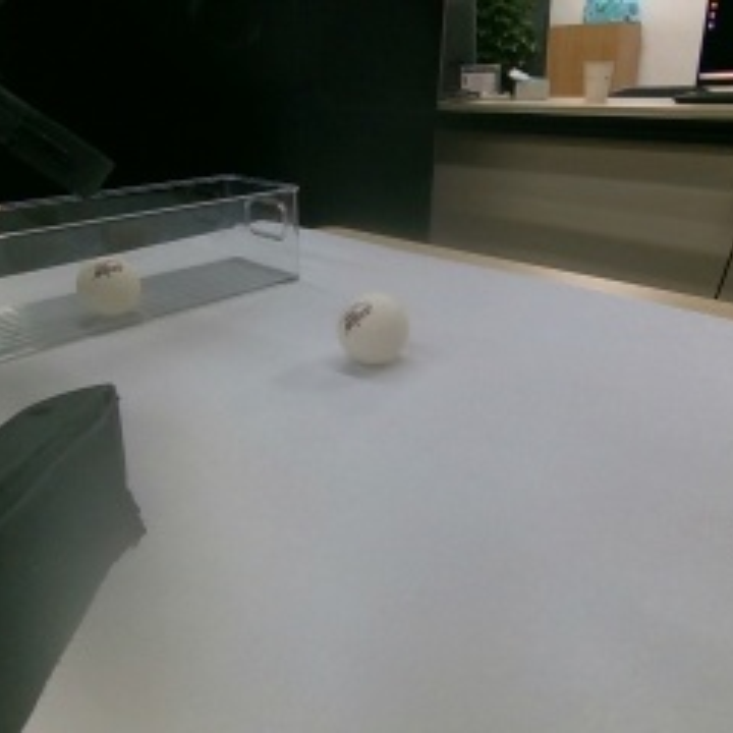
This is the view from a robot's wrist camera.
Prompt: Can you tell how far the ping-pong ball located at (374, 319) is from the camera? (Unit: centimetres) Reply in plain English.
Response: From the lens, the ping-pong ball located at (374, 319) is about 35.0 centimetres away.

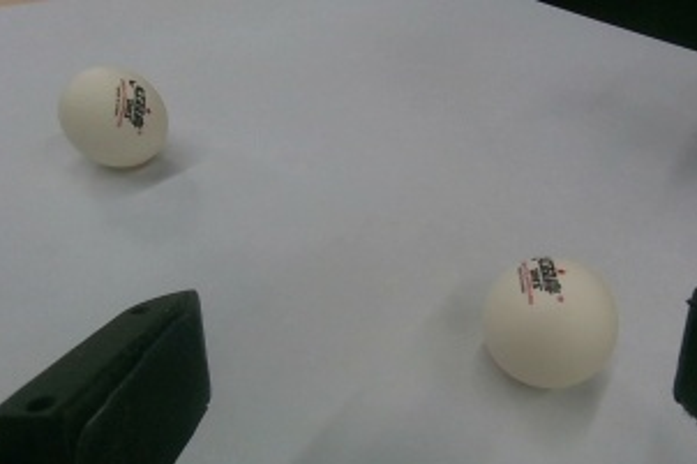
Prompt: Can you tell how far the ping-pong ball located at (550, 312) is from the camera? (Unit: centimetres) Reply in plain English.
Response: From the lens, the ping-pong ball located at (550, 312) is about 13.7 centimetres away.

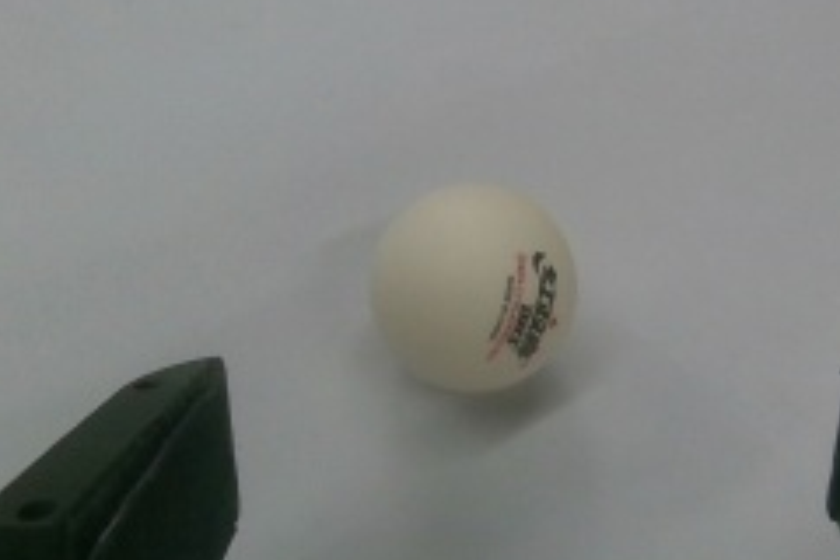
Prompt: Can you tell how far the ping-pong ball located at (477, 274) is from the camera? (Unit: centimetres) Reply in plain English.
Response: From the lens, the ping-pong ball located at (477, 274) is about 13.1 centimetres away.

